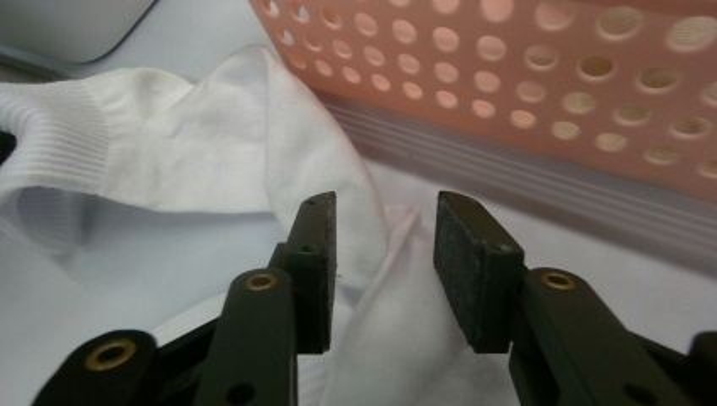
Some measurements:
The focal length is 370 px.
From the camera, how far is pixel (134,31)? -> ~256 millimeters
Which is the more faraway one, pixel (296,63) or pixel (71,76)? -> pixel (71,76)
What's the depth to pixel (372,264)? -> ~133 millimeters
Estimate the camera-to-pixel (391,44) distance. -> ~135 millimeters
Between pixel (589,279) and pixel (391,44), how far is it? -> ~111 millimeters
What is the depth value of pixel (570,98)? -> ~118 millimeters
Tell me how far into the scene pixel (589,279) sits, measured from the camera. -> ~131 millimeters
